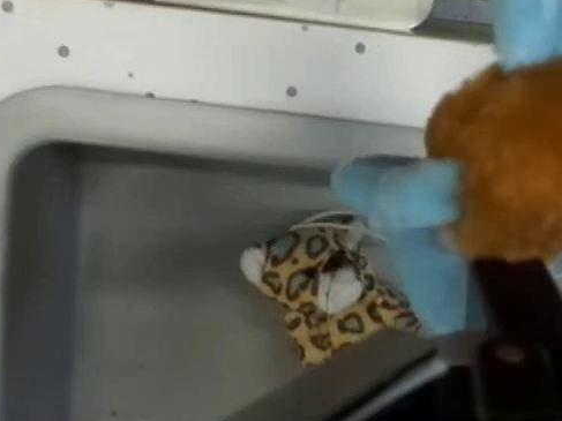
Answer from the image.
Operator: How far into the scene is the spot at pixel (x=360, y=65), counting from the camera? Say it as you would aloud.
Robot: Two hundred thirty-two millimetres
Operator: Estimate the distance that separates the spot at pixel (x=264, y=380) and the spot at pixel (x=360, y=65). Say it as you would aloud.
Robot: One hundred thirty-seven millimetres
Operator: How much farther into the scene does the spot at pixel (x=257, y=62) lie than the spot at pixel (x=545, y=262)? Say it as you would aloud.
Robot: Seventy-four millimetres
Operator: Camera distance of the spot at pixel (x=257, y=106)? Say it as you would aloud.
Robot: Two hundred thirty-four millimetres
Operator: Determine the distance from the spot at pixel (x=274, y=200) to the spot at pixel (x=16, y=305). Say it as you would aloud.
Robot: Ninety-two millimetres
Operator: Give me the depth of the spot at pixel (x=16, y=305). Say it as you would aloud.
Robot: Two hundred fifty-four millimetres
